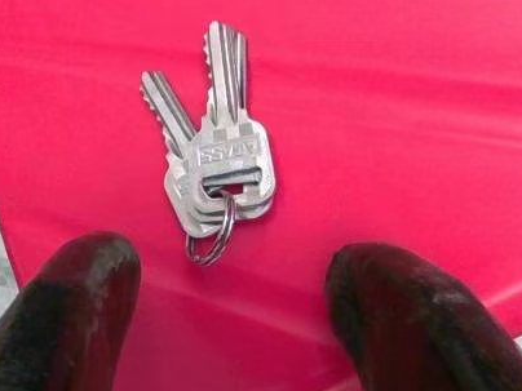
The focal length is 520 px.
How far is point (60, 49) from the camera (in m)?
0.155
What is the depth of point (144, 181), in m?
0.132
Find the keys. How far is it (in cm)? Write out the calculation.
Location: (216, 161)
Edges: (167, 153), (265, 130)
Size in pixels = √((265 − 167)² + (153 − 130)²) = 101 px
Actual size ≈ 2.5 cm
Depth = focal length × actual size / size in pixels = 520 × 2.5 / 101 = 12.9 cm
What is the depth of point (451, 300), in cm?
6.9
